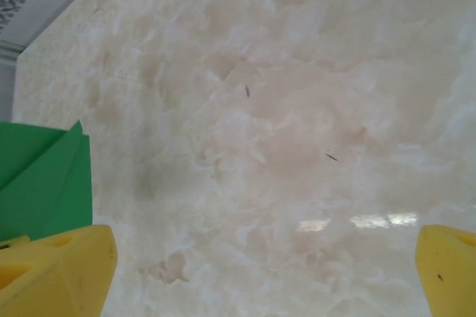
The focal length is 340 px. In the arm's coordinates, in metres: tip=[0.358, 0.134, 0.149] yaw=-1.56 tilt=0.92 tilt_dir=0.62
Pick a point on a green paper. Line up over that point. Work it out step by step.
Green paper: at (41, 199)
Spot straight below the gripper: (407, 220)
Offset right in the picture ≈ -0.241 m
Offset up in the picture ≈ 0.014 m
Picture right, in the arm's axes = (cos(yaw), sin(yaw)) = (cos(-1.56), sin(-1.56)) = (0.011, -1.000)
Picture up, in the arm's axes = (-sin(yaw), cos(yaw)) = (1.000, 0.011)
Move = offset right × picture right + offset up × picture up = -0.241 × (0.011, -1.000) + 0.014 × (1.000, 0.011) = (0.011, 0.241) m
Goal = tip + move = (0.358, 0.134) + (0.011, 0.241) = (0.369, 0.375) m
Length of the move = √(0.011² + 0.241²) = 0.241 m
Lined up to begin with (within 0.02 m)? 0.241 ≥ 0.02, so no
